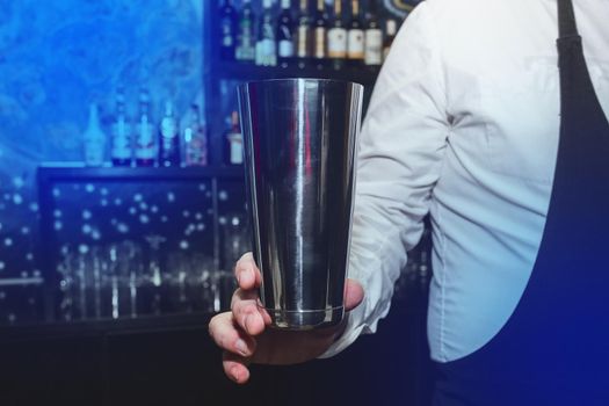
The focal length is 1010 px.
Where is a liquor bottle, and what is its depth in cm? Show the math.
Pixel: (121, 133)
Edge pixels: (120, 87), (122, 165)
Size in pixels = √((122 - 120)² + (165 - 87)²) = 78 px
Real size ≈ 30.0 cm
Depth = focal length × real size / size in pixels = 1010 × 30.0 / 78 = 388.5 cm
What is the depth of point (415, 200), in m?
1.910
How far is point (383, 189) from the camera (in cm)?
184.3
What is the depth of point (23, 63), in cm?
409.7
